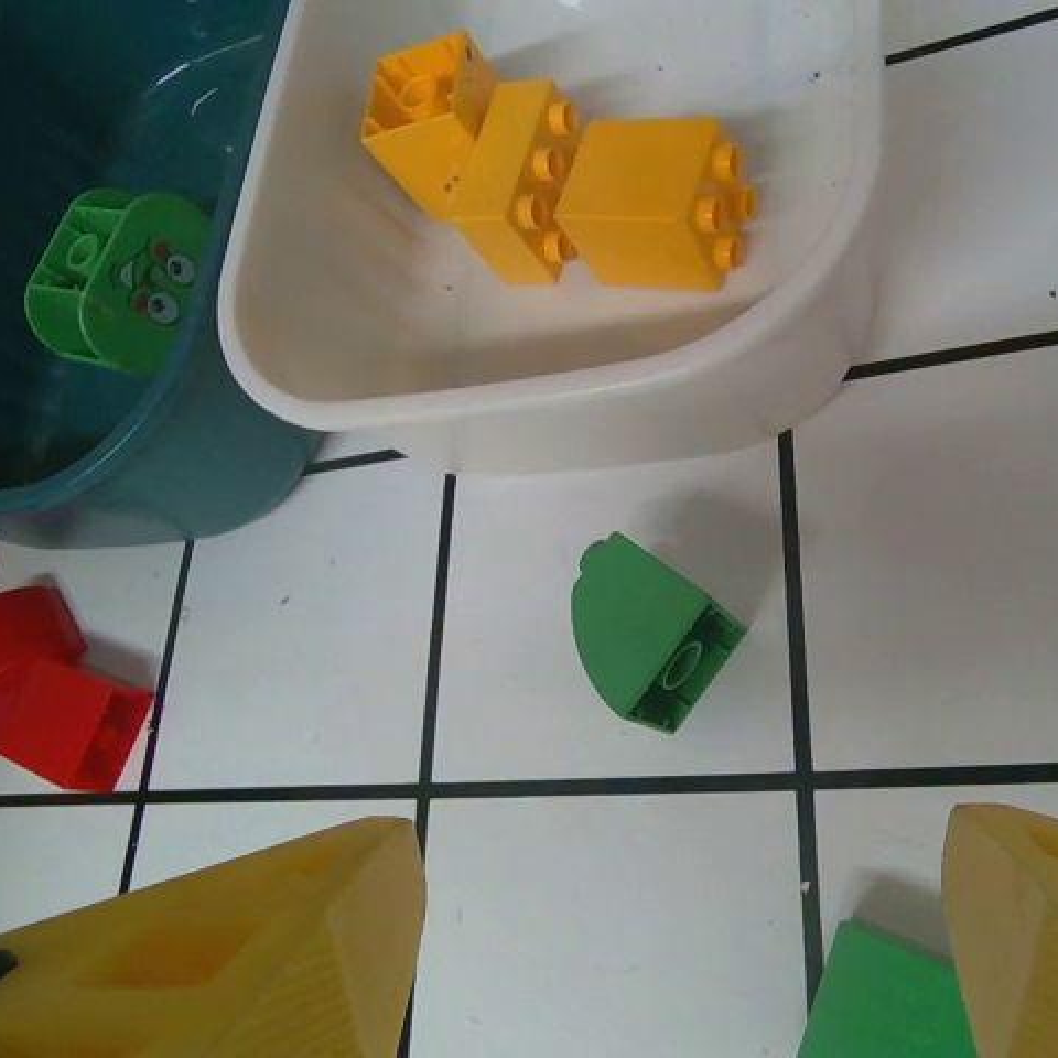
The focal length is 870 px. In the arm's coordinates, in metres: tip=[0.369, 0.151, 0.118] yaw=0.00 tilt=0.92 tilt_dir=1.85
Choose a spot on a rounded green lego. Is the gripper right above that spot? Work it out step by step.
Rounded green lego: at (655, 629)
Going straight down, the gripper lands at: (846, 884)
Error right in the picture ≈ -0.030 m
Error up in the picture ≈ 0.051 m
Picture right, in the arm's axes = (cos(yaw), sin(yaw)) = (cos(0.00), sin(0.00)) = (1.000, 0.000)
Picture up, in the arm's axes = (-sin(yaw), cos(yaw)) = (0.000, 1.000)
Move = error right × picture right + error up × picture up = -0.030 × (1.000, 0.000) + 0.051 × (0.000, 1.000) = (-0.030, 0.051) m
Target = tip + move = (0.369, 0.151) + (-0.030, 0.051) = (0.339, 0.202) m
Length of the move = √((-0.030)² + 0.051²) = 0.059 m
Lined up (within 0.02 m)? 0.059 ≥ 0.02, so no
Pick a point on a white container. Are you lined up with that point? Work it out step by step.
White container: at (571, 386)
Going straight down, the gripper lands at: (846, 884)
Error right in the picture ≈ -0.033 m
Error up in the picture ≈ 0.090 m
Picture right, in the arm's axes = (cos(yaw), sin(yaw)) = (cos(0.00), sin(0.00)) = (1.000, 0.000)
Picture up, in the arm's axes = (-sin(yaw), cos(yaw)) = (0.000, 1.000)
Move = error right × picture right + error up × picture up = -0.033 × (1.000, 0.000) + 0.090 × (0.000, 1.000) = (-0.033, 0.090) m
Target = tip + move = (0.369, 0.151) + (-0.033, 0.090) = (0.336, 0.241) m
Length of the move = √((-0.033)² + 0.090²) = 0.096 m
Lined up (within 0.02 m)? 0.096 ≥ 0.02, so no
